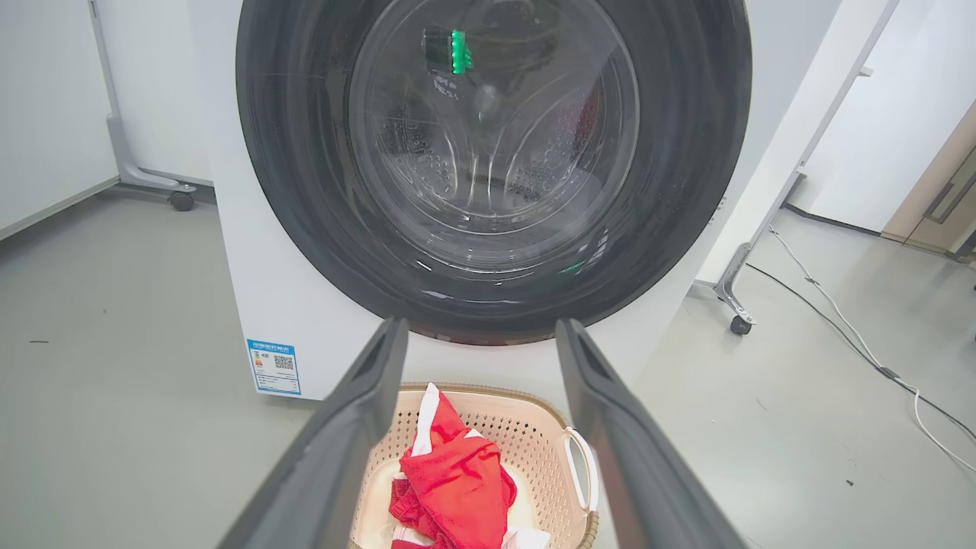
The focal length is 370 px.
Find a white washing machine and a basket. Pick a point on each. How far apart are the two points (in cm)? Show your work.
White washing machine: at (476, 147), depth ≈ 38.8 cm
Basket: at (516, 420), depth ≈ 49.0 cm
Difference in the image plane ≈ 33.2 cm
Depth difference = 49.0 − 38.8 = 10.2 cm
Straight-line distance = √(difference in the image plane² + depth difference²) = √(33.2² + 10.2²) = 34.7 cm
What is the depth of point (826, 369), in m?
0.837
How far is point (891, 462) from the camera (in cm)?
64.4
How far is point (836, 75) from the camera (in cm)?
74.3
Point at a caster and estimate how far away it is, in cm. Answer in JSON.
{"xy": [740, 326], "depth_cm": 86.6}
